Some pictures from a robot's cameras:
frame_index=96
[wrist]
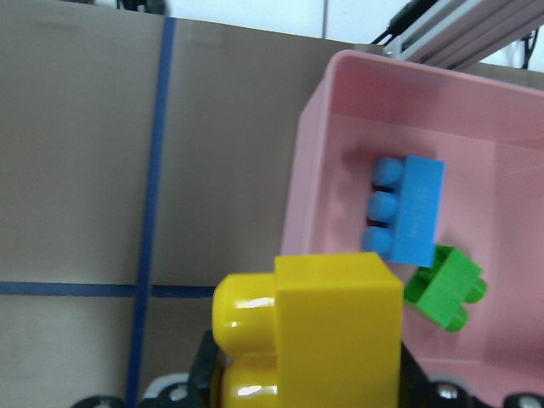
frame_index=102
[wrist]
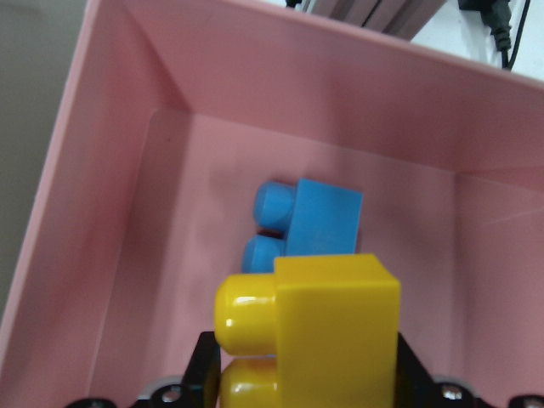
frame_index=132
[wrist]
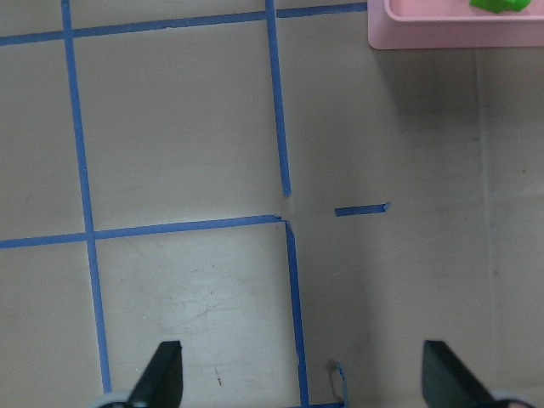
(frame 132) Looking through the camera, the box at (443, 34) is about 414 mm away.
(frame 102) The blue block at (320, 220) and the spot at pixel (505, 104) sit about 106 mm from each other.
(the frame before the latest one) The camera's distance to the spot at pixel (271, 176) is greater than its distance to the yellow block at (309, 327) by 132 mm.
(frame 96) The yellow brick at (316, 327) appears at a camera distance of 123 mm.
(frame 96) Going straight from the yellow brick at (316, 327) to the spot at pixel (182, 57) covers 296 mm.
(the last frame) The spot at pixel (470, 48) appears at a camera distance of 467 mm.
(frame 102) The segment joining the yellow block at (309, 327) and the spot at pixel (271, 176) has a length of 145 mm.
